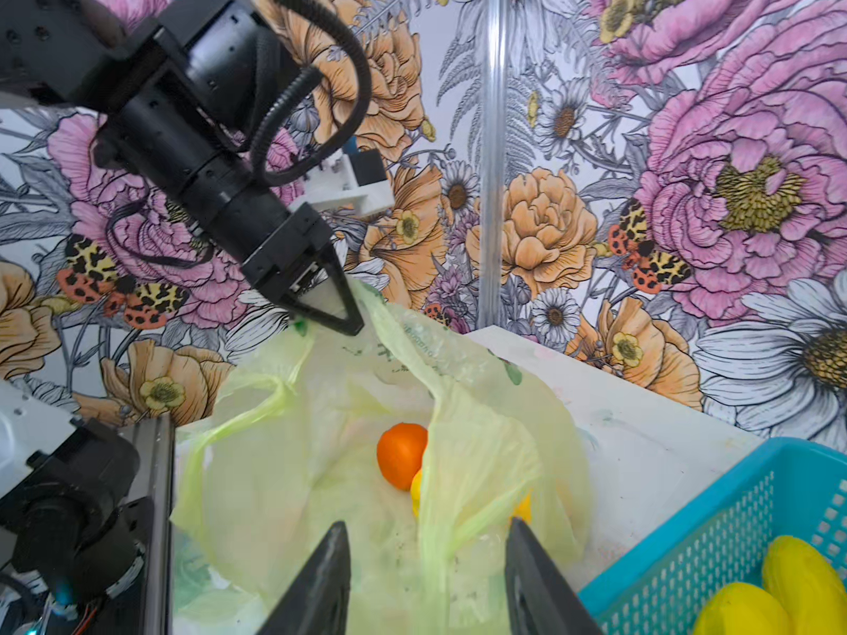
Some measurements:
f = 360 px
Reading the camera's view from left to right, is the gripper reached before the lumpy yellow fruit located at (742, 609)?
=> yes
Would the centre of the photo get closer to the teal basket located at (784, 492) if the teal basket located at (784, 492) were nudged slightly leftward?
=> yes
